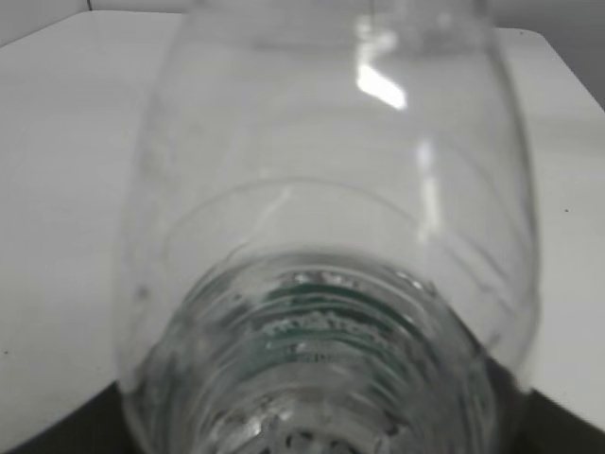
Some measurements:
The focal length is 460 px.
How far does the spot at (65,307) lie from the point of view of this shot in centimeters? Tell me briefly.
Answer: Roughly 20.7 cm from the viewpoint.
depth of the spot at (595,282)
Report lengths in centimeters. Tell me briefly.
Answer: The depth is 21.4 cm.
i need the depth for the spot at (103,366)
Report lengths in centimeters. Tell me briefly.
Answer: 18.3 cm.
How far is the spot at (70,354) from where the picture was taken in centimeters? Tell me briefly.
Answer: Close to 18.8 cm.
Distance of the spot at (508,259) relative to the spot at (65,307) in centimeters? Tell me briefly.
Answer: That's roughly 20.5 cm.
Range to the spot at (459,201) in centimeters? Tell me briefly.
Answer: About 26.1 cm from the camera.
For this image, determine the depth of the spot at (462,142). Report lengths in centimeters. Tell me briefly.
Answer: Estimated at 31.5 cm.
